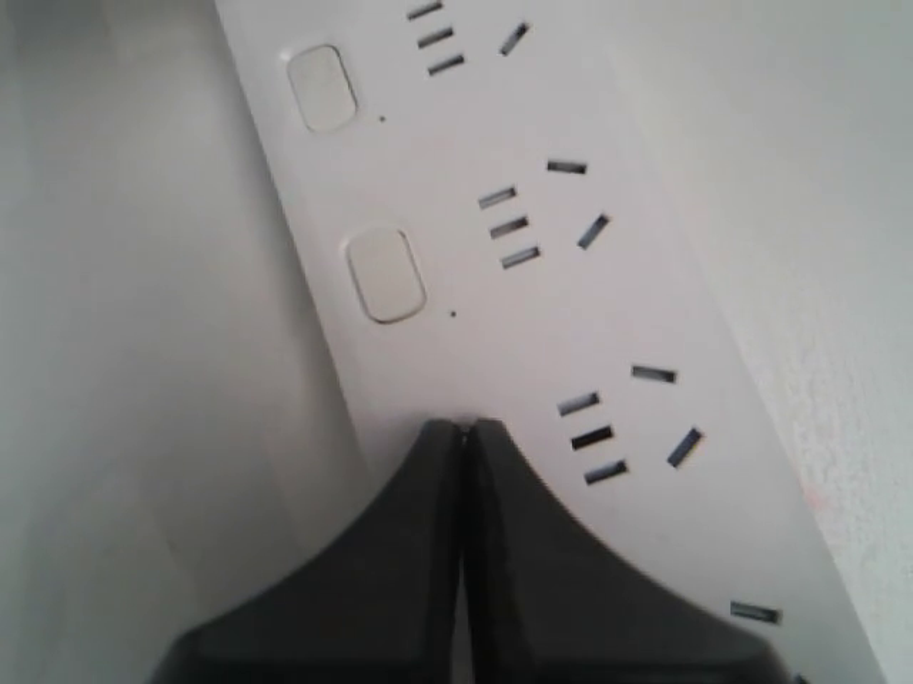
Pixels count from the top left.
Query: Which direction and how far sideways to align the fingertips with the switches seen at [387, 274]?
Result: 14 mm left.
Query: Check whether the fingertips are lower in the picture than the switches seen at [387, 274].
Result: Yes.
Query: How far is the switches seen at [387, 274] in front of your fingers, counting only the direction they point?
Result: 31 mm.
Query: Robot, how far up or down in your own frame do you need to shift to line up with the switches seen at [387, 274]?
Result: 32 mm up.
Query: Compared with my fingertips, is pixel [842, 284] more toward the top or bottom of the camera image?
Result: Top.
